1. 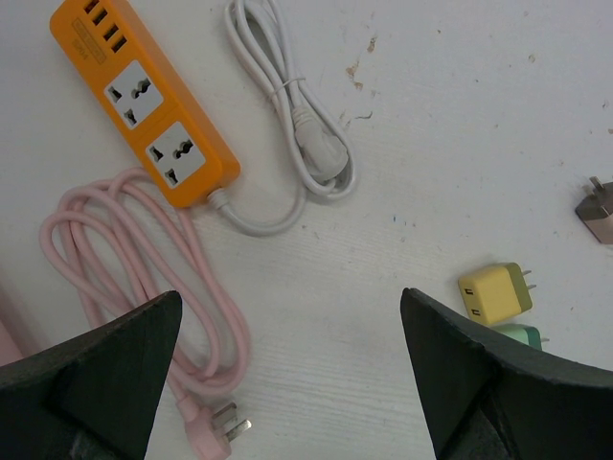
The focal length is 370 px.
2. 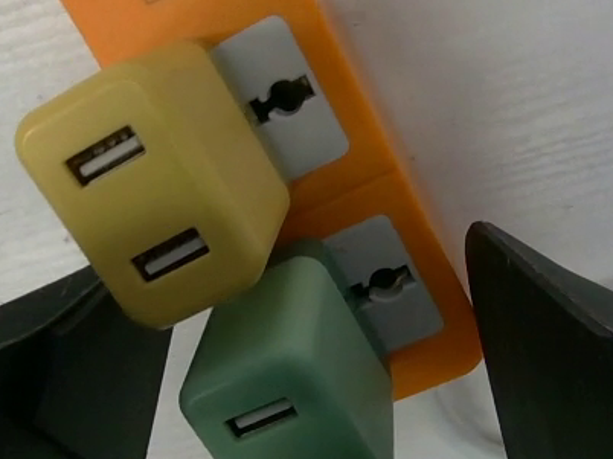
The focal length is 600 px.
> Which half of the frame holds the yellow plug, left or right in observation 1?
right
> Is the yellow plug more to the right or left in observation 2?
left
